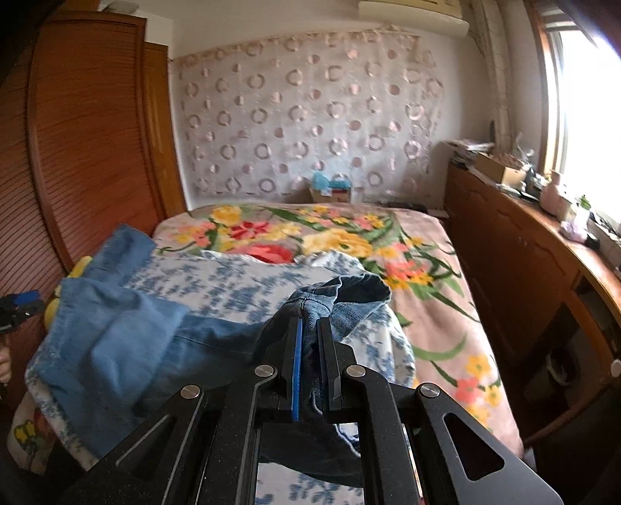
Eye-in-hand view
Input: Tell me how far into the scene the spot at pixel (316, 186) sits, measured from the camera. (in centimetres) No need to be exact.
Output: about 180 cm
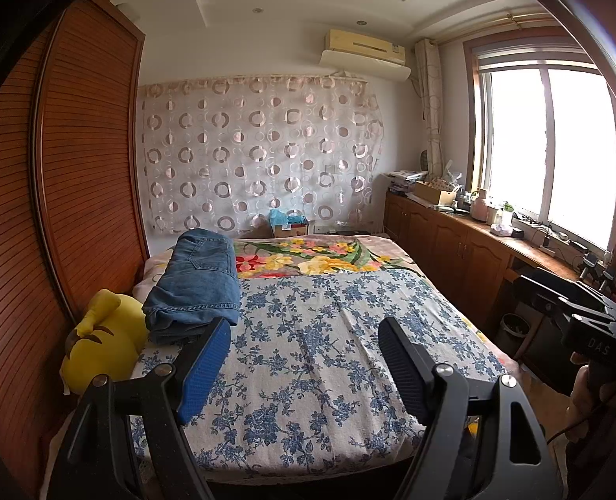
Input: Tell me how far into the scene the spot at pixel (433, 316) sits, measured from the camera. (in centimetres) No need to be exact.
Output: about 46 cm
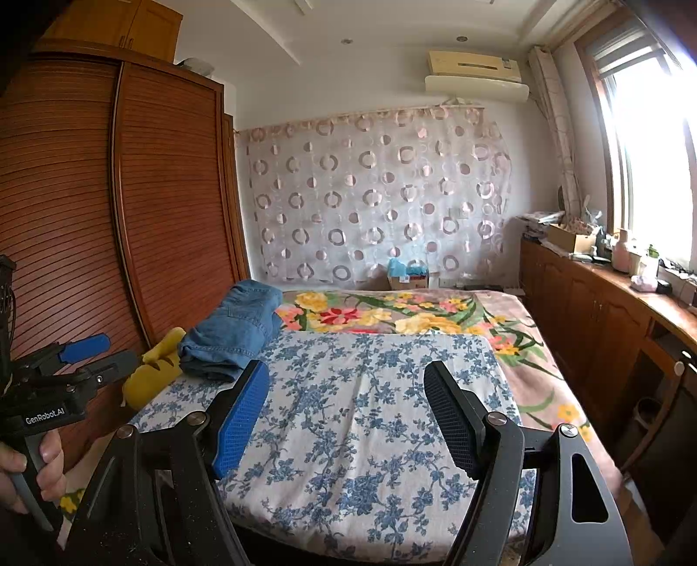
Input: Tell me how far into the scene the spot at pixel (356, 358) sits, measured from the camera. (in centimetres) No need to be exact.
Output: about 53 cm
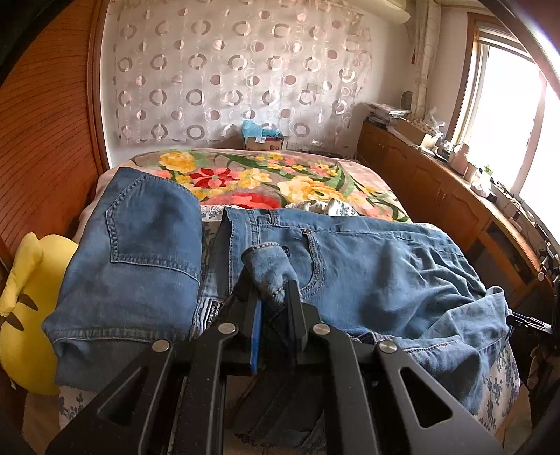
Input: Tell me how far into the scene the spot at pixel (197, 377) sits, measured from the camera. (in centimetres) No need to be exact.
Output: about 5 cm
